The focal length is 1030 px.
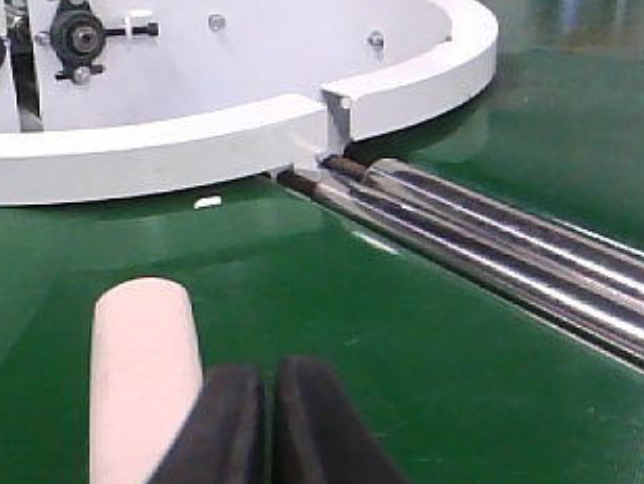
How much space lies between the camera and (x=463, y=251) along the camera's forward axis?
565 millimetres

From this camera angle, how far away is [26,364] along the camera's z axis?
1.512 ft

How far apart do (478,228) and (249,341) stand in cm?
17.5

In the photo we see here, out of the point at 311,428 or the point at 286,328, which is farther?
the point at 286,328

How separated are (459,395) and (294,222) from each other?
188 mm

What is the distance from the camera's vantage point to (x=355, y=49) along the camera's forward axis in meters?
1.068

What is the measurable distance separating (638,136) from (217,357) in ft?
1.302

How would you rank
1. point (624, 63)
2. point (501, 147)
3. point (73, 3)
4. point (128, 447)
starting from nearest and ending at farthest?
point (128, 447) < point (501, 147) < point (624, 63) < point (73, 3)

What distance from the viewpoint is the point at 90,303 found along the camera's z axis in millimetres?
510

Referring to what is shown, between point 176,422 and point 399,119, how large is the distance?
1.398 feet

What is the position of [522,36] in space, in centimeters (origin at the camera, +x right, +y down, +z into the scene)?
(19.3, -19.9, 99.8)

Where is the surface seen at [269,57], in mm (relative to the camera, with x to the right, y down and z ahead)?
(-57, -203, 1123)

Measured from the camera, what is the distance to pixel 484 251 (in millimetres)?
566

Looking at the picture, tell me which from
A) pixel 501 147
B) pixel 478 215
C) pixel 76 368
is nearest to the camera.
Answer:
pixel 76 368

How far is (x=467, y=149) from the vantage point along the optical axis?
722 mm

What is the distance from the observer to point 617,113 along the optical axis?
2.560 ft

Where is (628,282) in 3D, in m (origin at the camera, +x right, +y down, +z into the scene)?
(0.153, 0.020, 0.533)

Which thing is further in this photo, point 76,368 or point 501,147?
point 501,147

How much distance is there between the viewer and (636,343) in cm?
47.8

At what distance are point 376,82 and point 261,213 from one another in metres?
0.158

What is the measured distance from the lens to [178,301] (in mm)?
397

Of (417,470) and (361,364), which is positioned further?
(361,364)

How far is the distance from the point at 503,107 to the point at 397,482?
2.405ft
